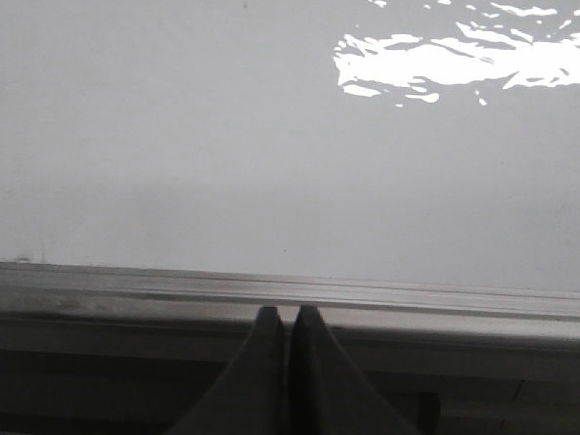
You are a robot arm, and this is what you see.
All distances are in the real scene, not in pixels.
Work out how far the spot at pixel [181, 116] is from the spot at pixel [106, 128].
3.0 cm
I need to know if the spot at pixel [40, 144] is closer than 10 cm to the camera.
nope
How far is the spot at pixel [506, 77] from where the picture was taken?
18.7 cm
I'd like to know which is nearer the camera: the spot at pixel [106, 128] or the spot at pixel [257, 392].
the spot at pixel [257, 392]
how far the spot at pixel [217, 198] from the spot at pixel [257, 392]
11.5 cm
Give the depth of the spot at pixel [181, 116] relative to the camera.
18.9 cm
